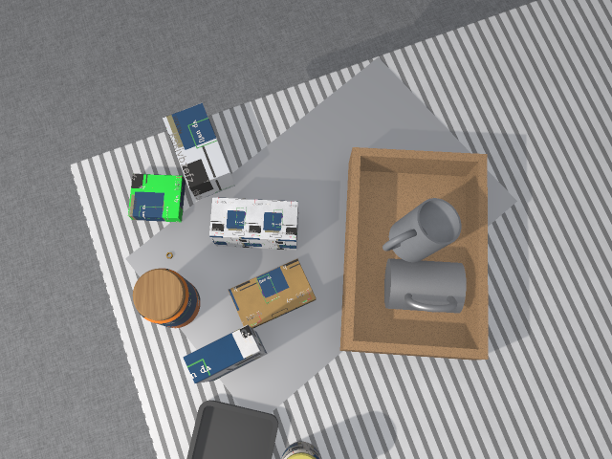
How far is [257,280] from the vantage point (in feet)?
3.100

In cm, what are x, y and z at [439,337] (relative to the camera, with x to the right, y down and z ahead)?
(20.1, 16.3, 94.8)

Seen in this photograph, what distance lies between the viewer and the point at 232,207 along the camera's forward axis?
0.912m

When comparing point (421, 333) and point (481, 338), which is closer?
point (481, 338)

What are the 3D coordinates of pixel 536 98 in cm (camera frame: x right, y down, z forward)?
(38.0, -21.7, 104.0)

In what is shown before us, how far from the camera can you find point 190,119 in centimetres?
94.7

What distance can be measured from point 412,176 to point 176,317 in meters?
0.436

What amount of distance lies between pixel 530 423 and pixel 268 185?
0.534 m

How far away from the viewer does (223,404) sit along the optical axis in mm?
904

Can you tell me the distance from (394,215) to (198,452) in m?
0.469

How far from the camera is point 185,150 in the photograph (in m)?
0.936

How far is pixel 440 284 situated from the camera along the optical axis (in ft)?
2.922

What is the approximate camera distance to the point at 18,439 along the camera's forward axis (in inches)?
69.42

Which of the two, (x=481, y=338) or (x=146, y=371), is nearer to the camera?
(x=481, y=338)

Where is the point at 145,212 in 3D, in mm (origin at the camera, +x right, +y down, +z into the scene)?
(-251, -26, 958)

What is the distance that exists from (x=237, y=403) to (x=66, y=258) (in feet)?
3.805

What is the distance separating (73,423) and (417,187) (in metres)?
1.319

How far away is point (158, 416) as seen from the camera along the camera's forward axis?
92.2 centimetres

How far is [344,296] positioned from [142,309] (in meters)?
0.291

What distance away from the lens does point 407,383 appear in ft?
3.076

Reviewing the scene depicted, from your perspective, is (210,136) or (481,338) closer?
(481,338)
